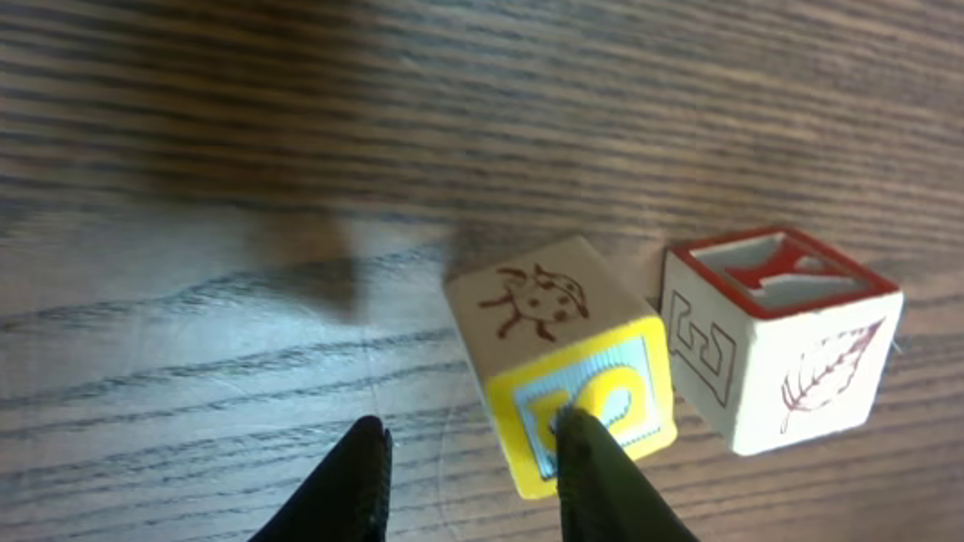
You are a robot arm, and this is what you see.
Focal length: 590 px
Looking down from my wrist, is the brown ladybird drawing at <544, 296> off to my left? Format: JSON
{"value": false}
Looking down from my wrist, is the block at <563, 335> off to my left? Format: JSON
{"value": false}
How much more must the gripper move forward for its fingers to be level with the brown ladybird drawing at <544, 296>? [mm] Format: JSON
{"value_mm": 16}
